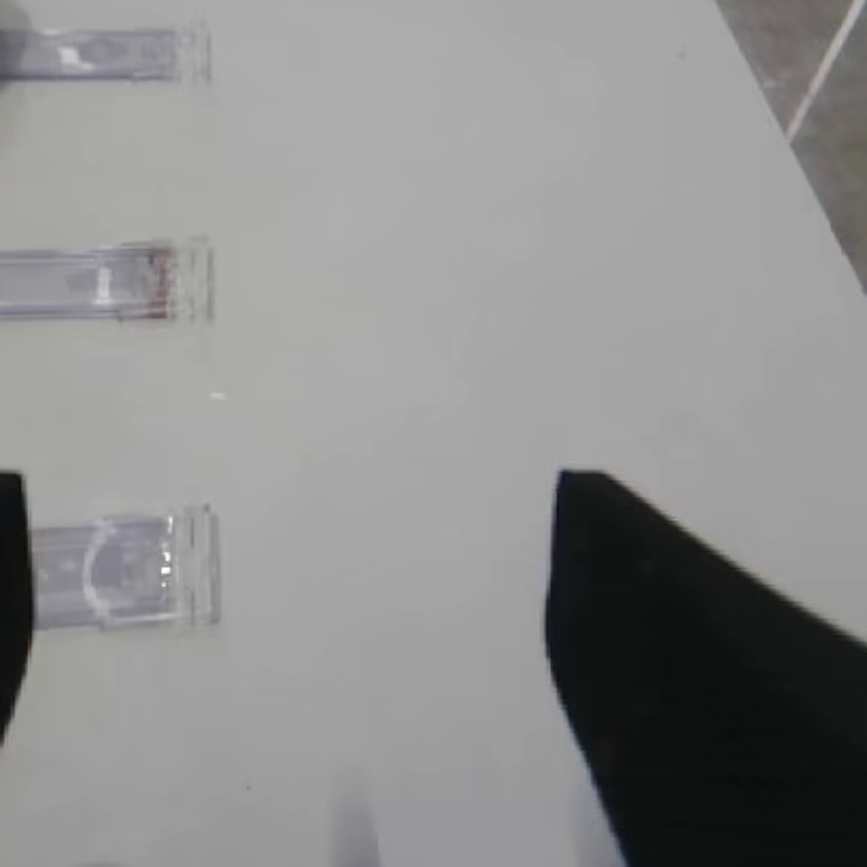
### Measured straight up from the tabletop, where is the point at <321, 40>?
0.0cm

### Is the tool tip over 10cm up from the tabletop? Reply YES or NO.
YES

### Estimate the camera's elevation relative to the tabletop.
32.3cm

